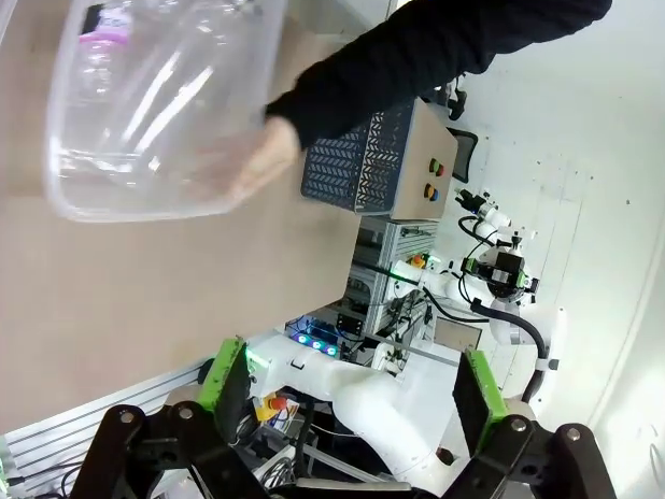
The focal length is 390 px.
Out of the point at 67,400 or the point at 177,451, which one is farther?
the point at 67,400

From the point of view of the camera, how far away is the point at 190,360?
0.681 m

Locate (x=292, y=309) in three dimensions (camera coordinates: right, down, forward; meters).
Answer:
(-0.101, 0.150, 0.970)

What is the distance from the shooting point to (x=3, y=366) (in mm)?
320

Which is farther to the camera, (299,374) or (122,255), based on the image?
(299,374)

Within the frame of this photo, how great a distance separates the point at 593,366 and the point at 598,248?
2.543 feet

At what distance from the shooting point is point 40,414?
369 mm

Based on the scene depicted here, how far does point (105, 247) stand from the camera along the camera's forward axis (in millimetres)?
464

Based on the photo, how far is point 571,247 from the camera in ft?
7.092

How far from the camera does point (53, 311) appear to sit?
0.389 meters

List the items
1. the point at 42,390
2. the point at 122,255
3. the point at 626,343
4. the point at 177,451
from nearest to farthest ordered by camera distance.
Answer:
the point at 177,451
the point at 42,390
the point at 122,255
the point at 626,343

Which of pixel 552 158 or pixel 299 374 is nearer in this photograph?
pixel 299 374

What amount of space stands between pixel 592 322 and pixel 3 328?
2.755 m

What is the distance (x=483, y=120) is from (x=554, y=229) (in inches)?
33.10

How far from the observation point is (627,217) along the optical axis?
6.522 feet

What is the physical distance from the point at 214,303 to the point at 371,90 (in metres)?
0.494

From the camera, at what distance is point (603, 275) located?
2079 millimetres

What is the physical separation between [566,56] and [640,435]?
2.614m

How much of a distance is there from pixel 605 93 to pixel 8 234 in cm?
287.4

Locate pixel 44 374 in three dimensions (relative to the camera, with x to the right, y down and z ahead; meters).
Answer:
(-0.362, 0.156, 0.379)

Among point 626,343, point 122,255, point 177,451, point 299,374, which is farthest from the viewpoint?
point 626,343

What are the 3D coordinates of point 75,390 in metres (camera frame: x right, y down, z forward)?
(-0.350, 0.192, 0.427)

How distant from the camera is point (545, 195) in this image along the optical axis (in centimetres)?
222.1
